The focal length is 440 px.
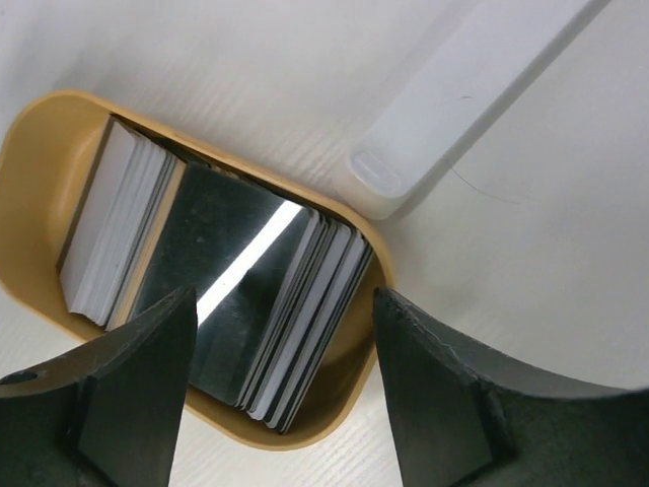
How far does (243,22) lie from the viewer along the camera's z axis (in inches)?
8.08

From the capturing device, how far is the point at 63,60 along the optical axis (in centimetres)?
22.8

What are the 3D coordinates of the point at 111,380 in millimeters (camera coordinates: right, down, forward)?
(-38, 24, 74)

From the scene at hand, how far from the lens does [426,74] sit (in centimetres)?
17.2

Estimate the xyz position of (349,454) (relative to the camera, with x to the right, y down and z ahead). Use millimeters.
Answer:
(11, 98, 206)

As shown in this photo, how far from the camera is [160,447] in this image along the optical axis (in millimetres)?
103

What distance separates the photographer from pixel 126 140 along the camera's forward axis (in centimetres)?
18.3

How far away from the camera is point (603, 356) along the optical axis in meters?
0.181

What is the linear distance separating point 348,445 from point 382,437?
17mm

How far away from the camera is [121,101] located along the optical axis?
0.222 metres

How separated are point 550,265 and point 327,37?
136 millimetres

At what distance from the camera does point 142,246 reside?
182 mm

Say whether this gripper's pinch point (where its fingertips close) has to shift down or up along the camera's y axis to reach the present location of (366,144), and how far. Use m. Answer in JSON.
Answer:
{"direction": "up", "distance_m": 0.057}

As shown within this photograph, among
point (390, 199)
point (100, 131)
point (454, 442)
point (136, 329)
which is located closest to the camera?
point (454, 442)

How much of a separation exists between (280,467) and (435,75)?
0.624ft

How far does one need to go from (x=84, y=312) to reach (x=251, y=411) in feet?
0.290

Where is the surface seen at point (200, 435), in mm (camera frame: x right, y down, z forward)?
(-65, 100, 222)

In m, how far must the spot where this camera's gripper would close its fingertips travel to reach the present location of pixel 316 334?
0.029

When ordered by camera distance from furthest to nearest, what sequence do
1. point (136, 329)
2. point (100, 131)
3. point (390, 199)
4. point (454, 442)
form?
point (100, 131)
point (390, 199)
point (136, 329)
point (454, 442)

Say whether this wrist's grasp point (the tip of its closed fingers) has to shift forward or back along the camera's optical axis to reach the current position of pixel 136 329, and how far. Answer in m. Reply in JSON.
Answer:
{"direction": "back", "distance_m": 0.050}

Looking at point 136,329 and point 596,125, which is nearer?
point 136,329

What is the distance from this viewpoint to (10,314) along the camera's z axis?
0.806ft

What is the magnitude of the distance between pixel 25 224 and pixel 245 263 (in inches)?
5.08

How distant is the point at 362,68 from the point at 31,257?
18.8 centimetres

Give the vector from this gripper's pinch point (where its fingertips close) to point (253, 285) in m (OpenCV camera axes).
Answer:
(-0.014, -0.001, 0.022)

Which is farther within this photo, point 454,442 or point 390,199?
point 390,199

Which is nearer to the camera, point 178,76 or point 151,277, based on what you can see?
point 151,277
